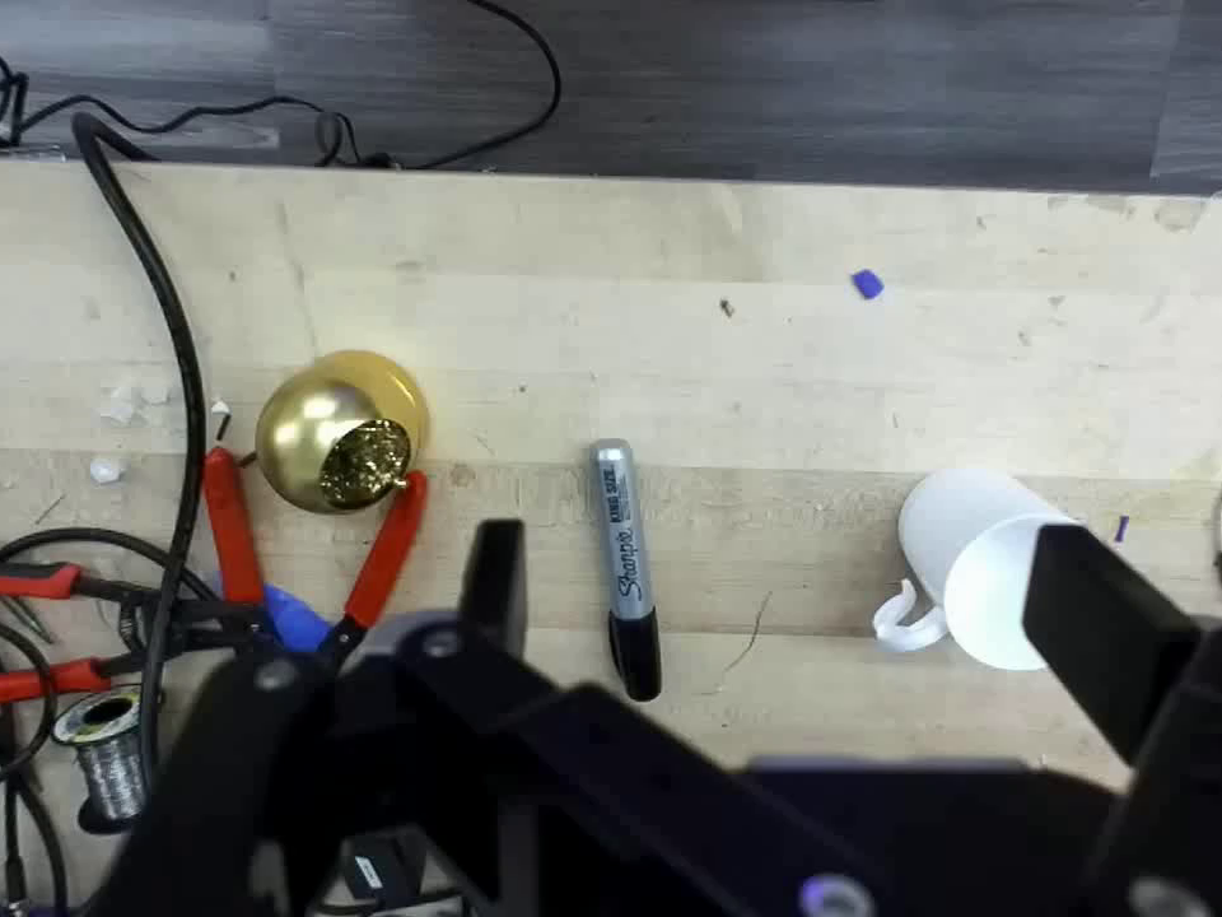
An arrow drawn on the photo from the solder spool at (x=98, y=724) to the white cup points which way horizontally, left or right?
Right

Would turning the camera left swing it away from or toward the white cup?
Away from

If something struck the solder spool on its right as seen in the photo, would the solder spool move toward the edge or the middle of the frame?
The edge

